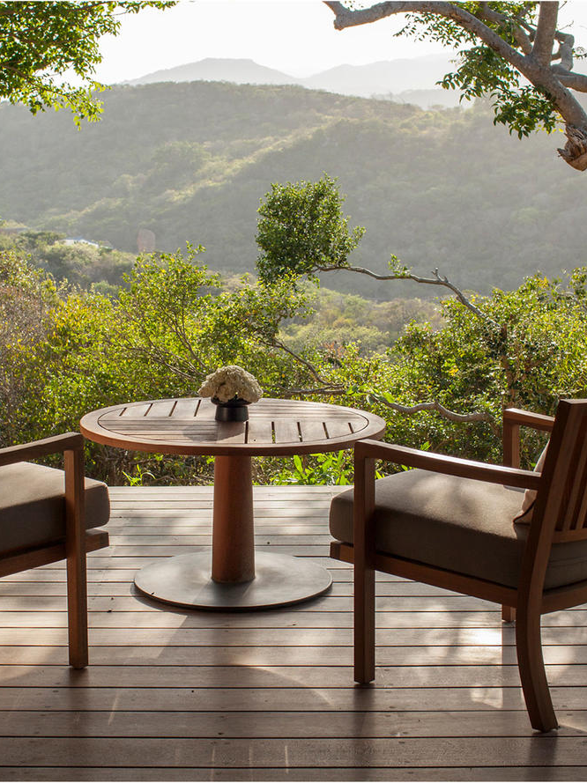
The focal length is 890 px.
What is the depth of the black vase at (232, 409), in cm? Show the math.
Edges: (214, 403), (249, 402)
Real size ≈ 11.0 cm
Apparent size = sqrt((249 - 214)^2 + (403 - 402)^2) = 35 px
Distance = focal length * real size / apparent size = 890 * 11.0 / 35 = 279.7 cm
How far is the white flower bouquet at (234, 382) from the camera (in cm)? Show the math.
Edges: (198, 389), (263, 392)
Real size ≈ 20.8 cm
Apparent size = sqrt((263 - 198)^2 + (392 - 389)^2) = 65 px
Distance = focal length * real size / apparent size = 890 * 20.8 / 65 = 284.8 cm
